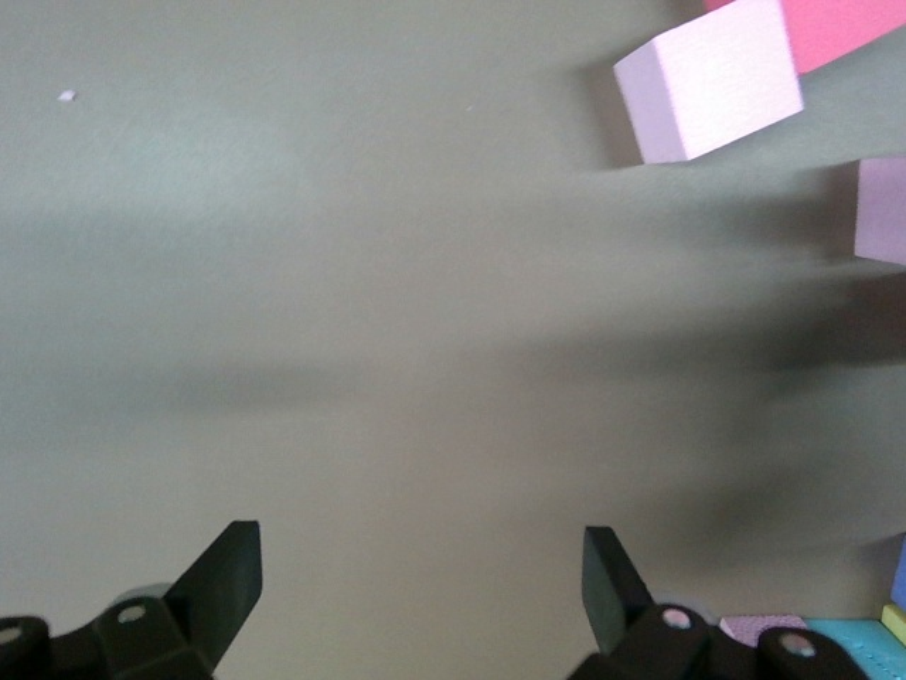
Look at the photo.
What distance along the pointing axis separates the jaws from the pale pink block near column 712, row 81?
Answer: roughly 12.0 cm
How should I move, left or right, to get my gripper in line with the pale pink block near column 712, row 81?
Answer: right
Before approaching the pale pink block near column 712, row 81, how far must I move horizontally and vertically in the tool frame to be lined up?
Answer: right: 13.6 cm; up: 18.3 cm
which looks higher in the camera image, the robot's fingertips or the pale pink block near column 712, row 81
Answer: the pale pink block near column 712, row 81
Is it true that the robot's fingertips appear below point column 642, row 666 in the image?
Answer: no
